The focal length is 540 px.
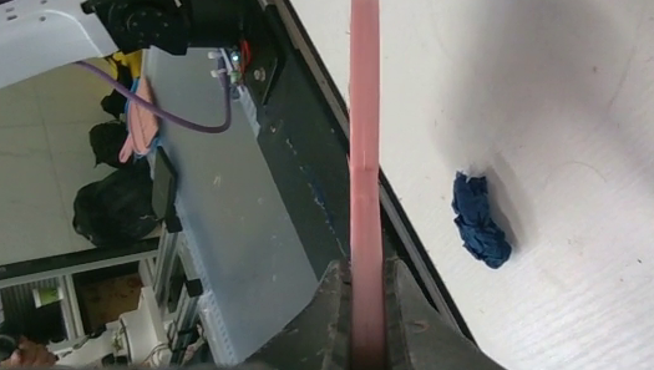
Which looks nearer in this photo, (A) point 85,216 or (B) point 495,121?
(B) point 495,121

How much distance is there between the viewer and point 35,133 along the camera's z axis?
9.733 feet

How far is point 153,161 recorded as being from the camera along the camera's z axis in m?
1.01

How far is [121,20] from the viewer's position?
0.51 meters

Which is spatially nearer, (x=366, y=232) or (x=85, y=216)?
(x=366, y=232)

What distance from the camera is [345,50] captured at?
1.417 ft

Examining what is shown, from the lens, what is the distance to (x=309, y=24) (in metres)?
0.48

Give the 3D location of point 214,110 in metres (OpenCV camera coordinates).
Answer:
(-0.143, -0.096, 0.719)

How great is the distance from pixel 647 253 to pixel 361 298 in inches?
7.37

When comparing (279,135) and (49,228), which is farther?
(49,228)

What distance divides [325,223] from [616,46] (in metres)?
0.31

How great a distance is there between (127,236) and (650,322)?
281.8cm

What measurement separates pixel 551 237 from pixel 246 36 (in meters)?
0.41

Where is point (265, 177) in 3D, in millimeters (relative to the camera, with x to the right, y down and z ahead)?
(-66, -8, 606)

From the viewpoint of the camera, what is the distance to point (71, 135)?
3036mm

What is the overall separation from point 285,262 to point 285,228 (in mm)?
40

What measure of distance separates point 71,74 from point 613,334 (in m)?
3.41

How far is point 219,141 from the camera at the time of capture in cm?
71.8

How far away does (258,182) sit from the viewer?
62.6cm

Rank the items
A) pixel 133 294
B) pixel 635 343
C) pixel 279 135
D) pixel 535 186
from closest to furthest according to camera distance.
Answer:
1. pixel 635 343
2. pixel 535 186
3. pixel 279 135
4. pixel 133 294

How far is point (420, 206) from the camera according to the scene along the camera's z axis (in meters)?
0.38

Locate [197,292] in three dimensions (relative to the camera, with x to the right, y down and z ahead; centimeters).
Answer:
(-20.9, 17.5, 89.0)

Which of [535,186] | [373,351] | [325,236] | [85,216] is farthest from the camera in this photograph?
[85,216]
